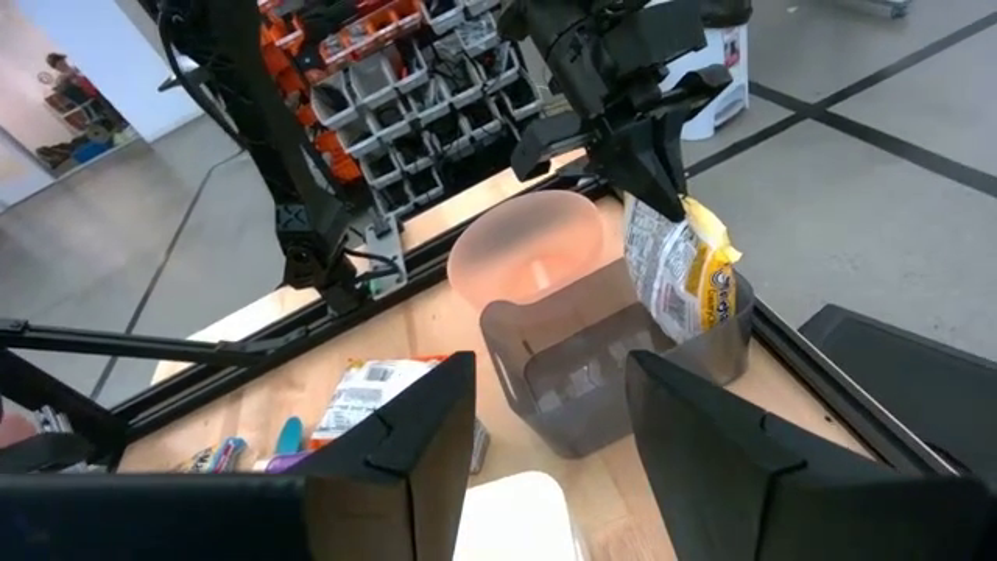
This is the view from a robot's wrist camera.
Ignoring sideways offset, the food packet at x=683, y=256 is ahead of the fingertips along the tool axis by 0.24 m.
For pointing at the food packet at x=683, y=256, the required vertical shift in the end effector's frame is down.
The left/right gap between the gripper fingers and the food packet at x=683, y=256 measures 0.12 m to the right.
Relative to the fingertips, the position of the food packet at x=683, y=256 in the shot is higher.
